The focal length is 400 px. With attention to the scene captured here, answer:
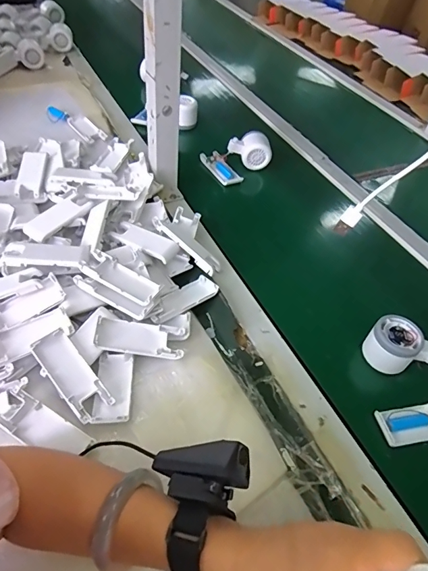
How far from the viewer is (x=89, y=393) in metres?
0.426

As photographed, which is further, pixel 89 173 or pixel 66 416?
pixel 89 173

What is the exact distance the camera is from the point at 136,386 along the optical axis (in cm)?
44.9

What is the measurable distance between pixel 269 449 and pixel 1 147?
65.5 centimetres

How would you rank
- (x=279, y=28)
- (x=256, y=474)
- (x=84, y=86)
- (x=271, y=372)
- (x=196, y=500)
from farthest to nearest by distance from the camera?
(x=279, y=28), (x=84, y=86), (x=271, y=372), (x=256, y=474), (x=196, y=500)

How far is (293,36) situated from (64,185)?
1096 mm

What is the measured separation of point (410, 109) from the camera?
1.034 m

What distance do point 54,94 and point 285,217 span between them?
558mm

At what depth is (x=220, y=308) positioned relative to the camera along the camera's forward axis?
53.5 cm

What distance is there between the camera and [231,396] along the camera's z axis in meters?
0.454

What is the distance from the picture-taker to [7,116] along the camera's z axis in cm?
84.0

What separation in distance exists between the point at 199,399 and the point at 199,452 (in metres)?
0.150

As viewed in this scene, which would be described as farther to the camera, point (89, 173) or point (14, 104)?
point (14, 104)

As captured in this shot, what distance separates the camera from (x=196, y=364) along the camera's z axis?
0.477 m

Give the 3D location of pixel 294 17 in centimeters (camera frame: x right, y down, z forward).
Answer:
(27.5, -91.3, 137.1)

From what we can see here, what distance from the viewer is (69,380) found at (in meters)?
0.431

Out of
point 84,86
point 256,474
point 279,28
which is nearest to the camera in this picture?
point 256,474

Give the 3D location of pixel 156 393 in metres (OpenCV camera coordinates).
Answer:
(-0.064, 0.120, 0.447)

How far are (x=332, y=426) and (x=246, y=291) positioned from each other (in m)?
0.215

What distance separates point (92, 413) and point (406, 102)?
3.564 feet

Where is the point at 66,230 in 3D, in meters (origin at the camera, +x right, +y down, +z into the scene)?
(-0.216, -0.081, 0.589)

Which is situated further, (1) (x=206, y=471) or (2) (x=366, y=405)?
(2) (x=366, y=405)

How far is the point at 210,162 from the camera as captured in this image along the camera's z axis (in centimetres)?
78.4
